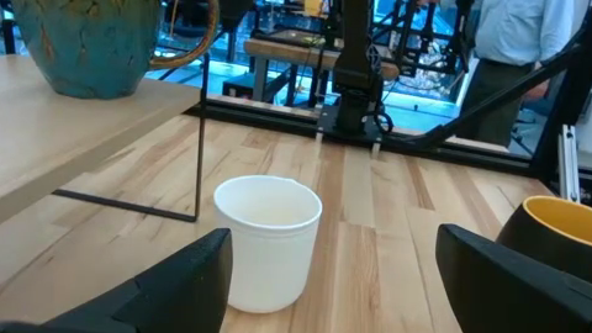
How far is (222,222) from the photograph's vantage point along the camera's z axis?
0.979ft

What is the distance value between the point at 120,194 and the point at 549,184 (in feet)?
2.359

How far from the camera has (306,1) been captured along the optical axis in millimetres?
2687

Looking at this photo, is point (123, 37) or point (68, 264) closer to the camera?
point (123, 37)

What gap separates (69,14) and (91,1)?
0.017 meters

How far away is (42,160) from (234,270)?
0.157m

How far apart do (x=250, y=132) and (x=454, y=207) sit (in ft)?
1.255

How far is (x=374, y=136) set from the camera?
75.8 cm

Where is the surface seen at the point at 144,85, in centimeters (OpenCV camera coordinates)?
(-13.7, -7.3, 36.3)

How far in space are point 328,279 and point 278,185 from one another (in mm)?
108

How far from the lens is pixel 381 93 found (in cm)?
73.7

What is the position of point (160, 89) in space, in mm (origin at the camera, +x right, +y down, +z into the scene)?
(-121, -69, 358)

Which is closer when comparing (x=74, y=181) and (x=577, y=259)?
(x=577, y=259)

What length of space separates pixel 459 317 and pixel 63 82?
0.302 m

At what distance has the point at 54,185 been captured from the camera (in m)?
0.198

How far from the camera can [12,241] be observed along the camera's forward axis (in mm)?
368

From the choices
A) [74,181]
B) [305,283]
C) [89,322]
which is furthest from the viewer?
[74,181]

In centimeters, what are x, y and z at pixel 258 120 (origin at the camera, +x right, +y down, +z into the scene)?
(-7.4, -9.0, 78.8)

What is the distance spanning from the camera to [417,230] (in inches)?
19.74

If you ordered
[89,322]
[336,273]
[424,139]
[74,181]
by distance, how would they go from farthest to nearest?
[424,139], [74,181], [336,273], [89,322]

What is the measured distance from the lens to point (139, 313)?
6.1 cm

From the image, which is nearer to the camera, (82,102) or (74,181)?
(82,102)

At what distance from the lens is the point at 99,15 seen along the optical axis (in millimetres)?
267
